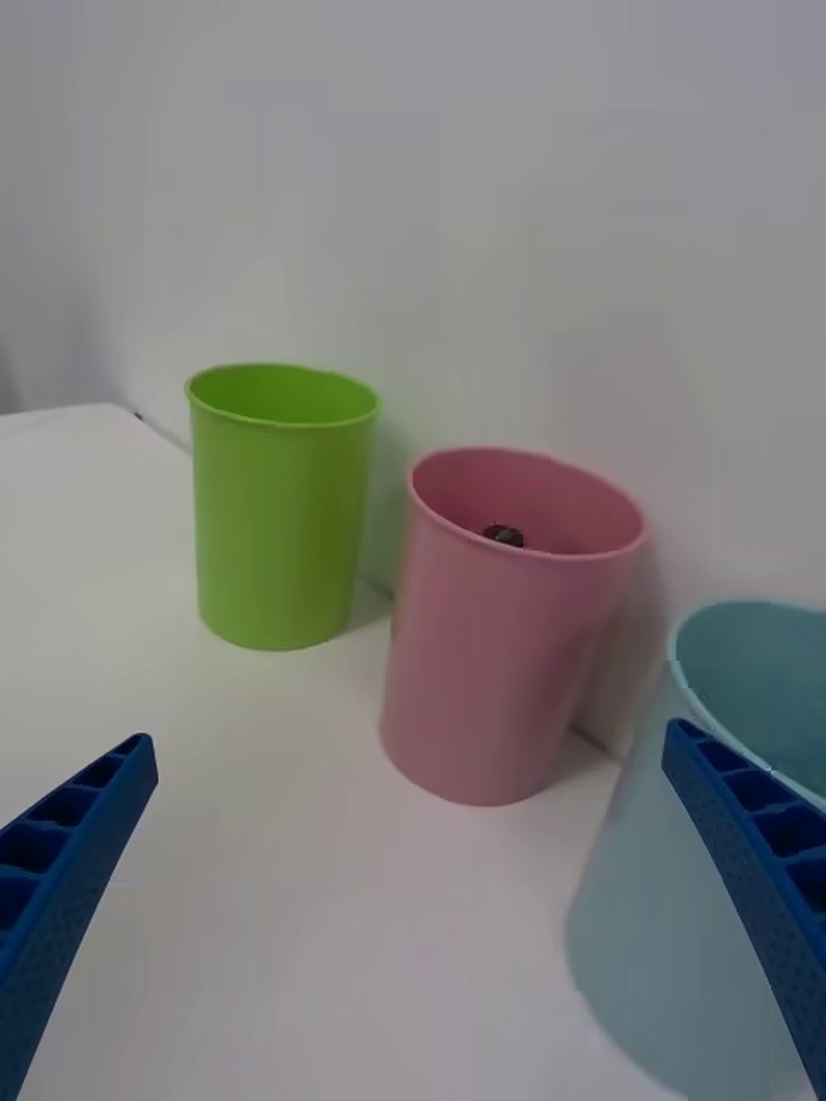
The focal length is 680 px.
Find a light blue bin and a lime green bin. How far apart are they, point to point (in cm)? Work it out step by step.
Light blue bin: pixel (654, 941), depth ≈ 32.8 cm
Lime green bin: pixel (279, 479), depth ≈ 52.6 cm
Difference across the image ≈ 33.3 cm
Depth difference = 52.6 − 32.8 = 19.8 cm
Total distance = √(difference across the image² + depth difference²) = √(33.3² + 19.8²) = 38.7 cm
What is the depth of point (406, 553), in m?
0.46
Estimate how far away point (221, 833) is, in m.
0.45
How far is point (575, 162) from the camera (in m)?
0.45
